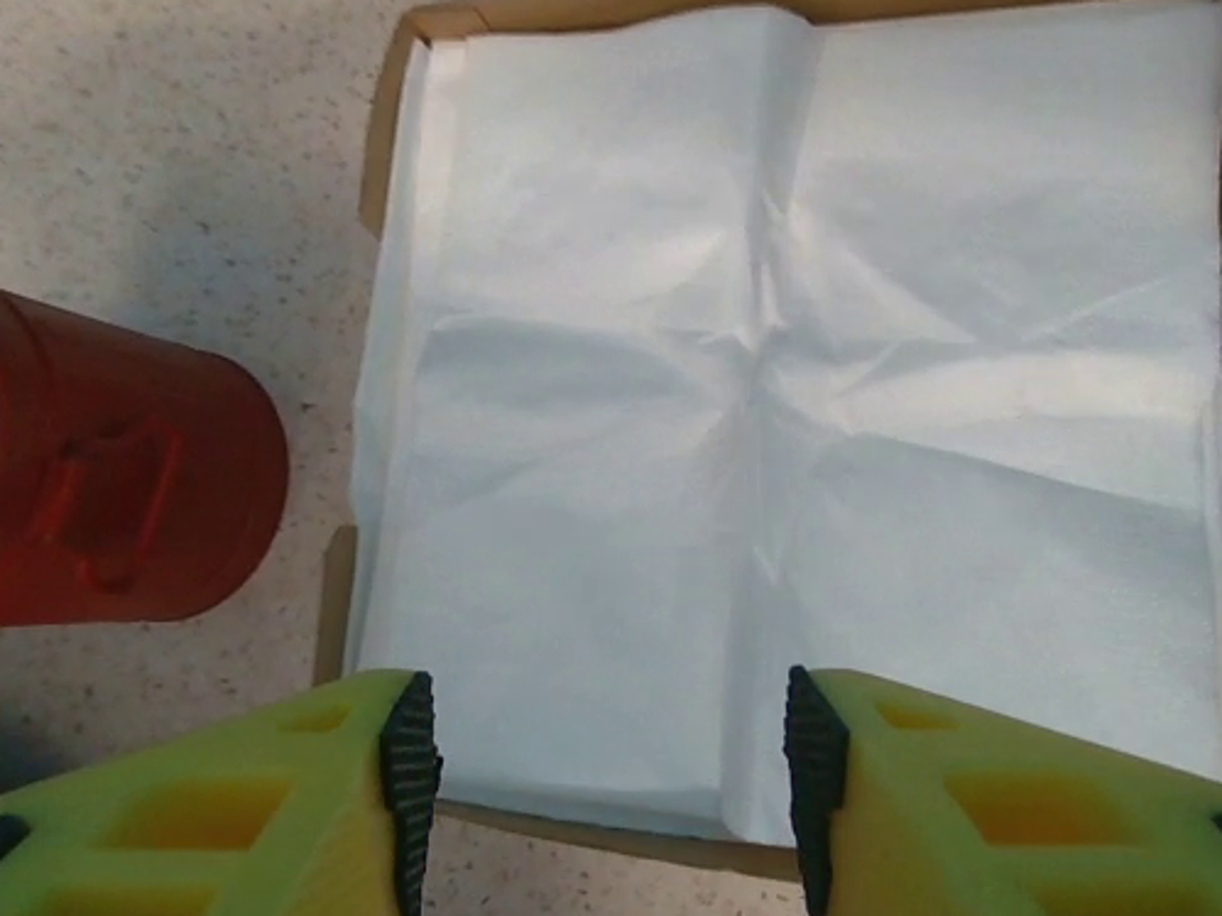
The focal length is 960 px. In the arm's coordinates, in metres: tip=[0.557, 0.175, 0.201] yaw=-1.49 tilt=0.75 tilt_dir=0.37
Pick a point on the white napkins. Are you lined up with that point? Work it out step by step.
White napkins: at (787, 378)
Going straight down, the gripper lands at: (759, 653)
Offset right in the image ≈ 0.010 m
Offset up in the image ≈ 0.063 m
Image right, in the arm's axes = (cos(yaw), sin(yaw)) = (cos(-1.49), sin(-1.49)) = (0.081, -0.997)
Image up, in the arm's axes = (-sin(yaw), cos(yaw)) = (0.997, 0.081)
Move = offset right × image right + offset up × image up = 0.010 × (0.081, -0.997) + 0.063 × (0.997, 0.081) = (0.064, -0.005) m
Target = tip + move = (0.557, 0.175) + (0.064, -0.005) = (0.621, 0.170) m
Distance to move = √(0.064² + (-0.005)²) = 0.064 m
Lined up (within 0.02 m)? 0.064 ≥ 0.02, so no
